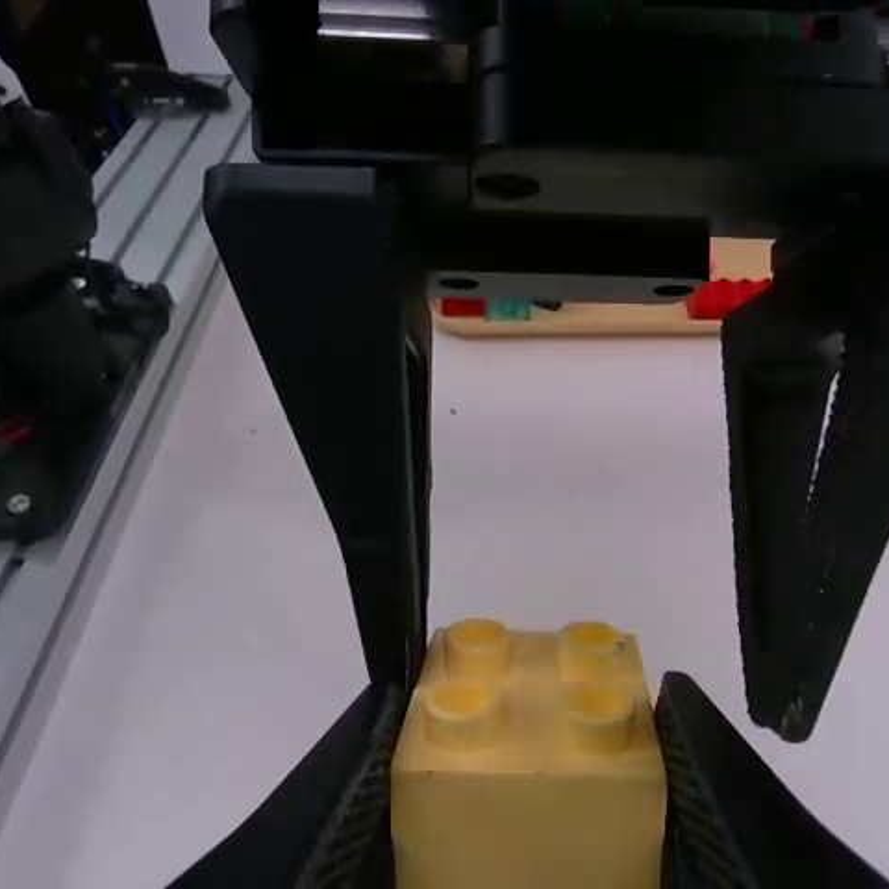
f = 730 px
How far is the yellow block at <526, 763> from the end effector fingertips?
15 mm
